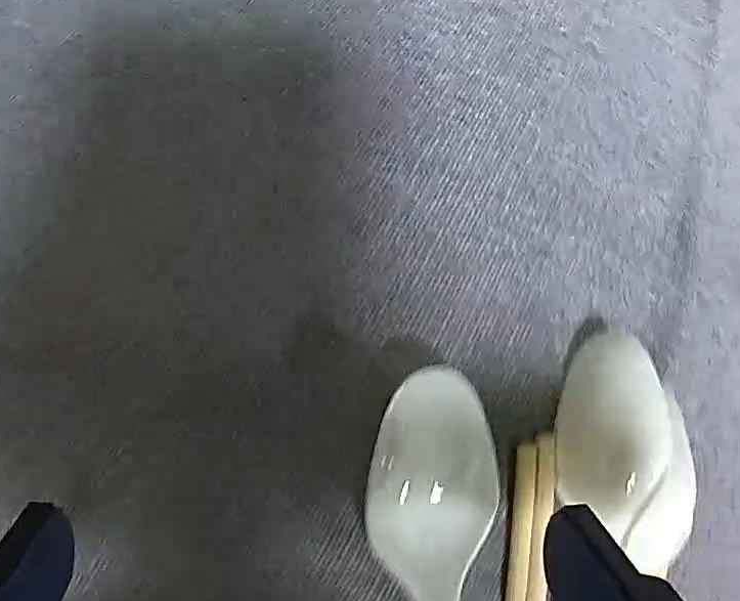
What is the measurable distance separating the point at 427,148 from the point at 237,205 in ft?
0.17

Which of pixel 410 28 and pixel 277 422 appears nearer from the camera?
pixel 277 422

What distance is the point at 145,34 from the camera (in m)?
0.16

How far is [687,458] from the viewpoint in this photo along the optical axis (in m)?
0.15

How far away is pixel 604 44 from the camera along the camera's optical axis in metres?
0.19

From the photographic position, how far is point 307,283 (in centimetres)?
15.1

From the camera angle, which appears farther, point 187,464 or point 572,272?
point 572,272

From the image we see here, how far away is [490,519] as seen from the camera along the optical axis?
0.481 ft

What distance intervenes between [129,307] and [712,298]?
0.17 m

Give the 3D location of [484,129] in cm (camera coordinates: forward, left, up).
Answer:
(17.2, -3.3, 4.8)

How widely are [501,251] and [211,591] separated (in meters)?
0.11

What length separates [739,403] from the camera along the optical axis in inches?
6.68

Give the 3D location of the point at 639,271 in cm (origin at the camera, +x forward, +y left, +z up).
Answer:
(17.2, -7.9, 0.9)

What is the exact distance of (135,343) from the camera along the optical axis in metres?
0.14

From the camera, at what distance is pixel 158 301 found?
0.471ft

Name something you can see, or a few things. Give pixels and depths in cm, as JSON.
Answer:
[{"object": "white plastic spoon", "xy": [431, 527], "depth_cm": 14.3}]

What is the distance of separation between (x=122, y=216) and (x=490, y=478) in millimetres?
112

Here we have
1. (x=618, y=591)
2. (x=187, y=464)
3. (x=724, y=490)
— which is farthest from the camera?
(x=724, y=490)
